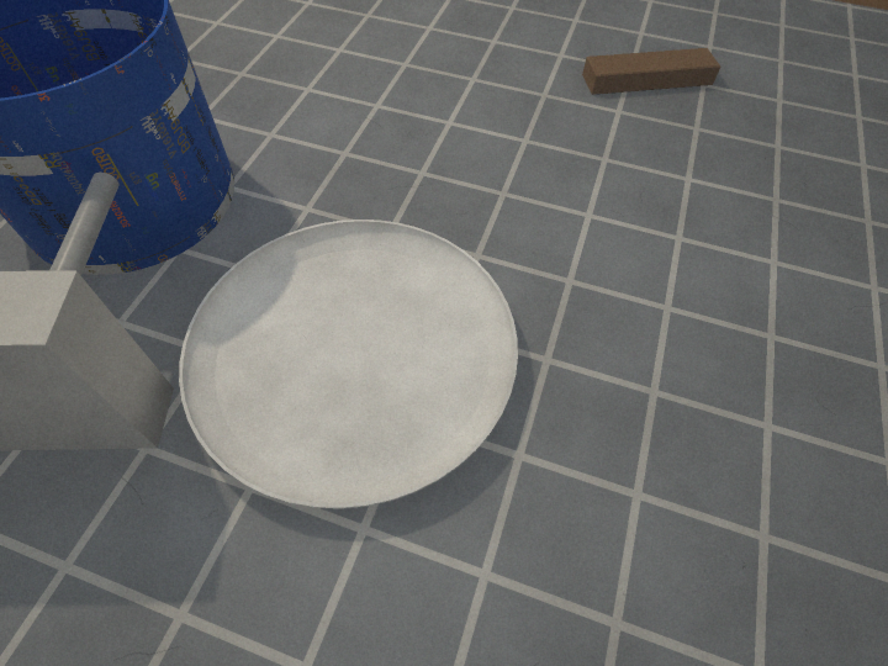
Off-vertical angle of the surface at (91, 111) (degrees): 0 deg
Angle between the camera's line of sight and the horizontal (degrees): 57 deg
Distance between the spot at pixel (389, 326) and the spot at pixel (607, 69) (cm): 24.4 cm
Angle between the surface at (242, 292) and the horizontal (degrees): 26 deg
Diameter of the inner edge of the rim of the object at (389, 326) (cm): 15.1 cm
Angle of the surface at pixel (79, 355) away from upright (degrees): 0 deg
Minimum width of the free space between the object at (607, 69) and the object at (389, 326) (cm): 17.8 cm
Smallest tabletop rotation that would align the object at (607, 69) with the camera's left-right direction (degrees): 9 deg
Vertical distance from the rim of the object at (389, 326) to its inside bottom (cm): 1.0 cm
